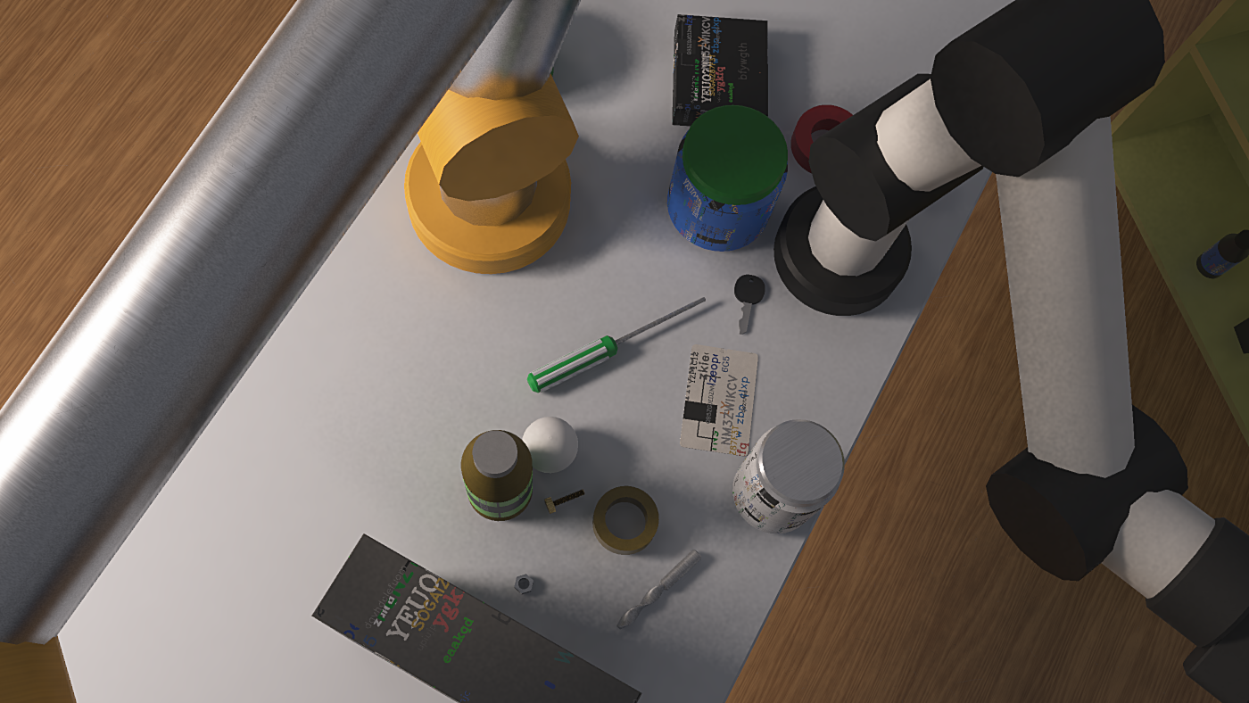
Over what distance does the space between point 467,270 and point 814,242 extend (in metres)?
0.28

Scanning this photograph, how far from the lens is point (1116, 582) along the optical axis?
6.151ft

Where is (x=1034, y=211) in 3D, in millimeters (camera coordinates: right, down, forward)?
(227, -77, 661)

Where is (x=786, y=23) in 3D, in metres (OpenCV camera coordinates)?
(0.145, -0.293, 1.066)

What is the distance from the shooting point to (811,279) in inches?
37.39

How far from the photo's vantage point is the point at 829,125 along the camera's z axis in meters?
1.03

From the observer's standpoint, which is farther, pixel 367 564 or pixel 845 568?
pixel 845 568

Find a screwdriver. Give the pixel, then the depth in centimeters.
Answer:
(588,356), 93.4 centimeters

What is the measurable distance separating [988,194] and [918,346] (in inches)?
12.59

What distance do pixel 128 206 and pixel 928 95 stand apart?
5.233 feet

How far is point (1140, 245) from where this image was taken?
2068 millimetres

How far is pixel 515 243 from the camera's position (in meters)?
0.94

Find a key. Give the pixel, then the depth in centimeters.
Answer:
(748, 296), 97.5 centimeters

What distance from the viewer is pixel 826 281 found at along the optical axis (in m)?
0.95

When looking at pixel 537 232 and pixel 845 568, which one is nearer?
pixel 537 232

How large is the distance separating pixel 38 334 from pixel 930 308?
1.44 meters

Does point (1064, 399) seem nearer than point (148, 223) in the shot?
No

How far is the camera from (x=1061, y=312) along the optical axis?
2.235 feet

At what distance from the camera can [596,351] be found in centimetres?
93.6
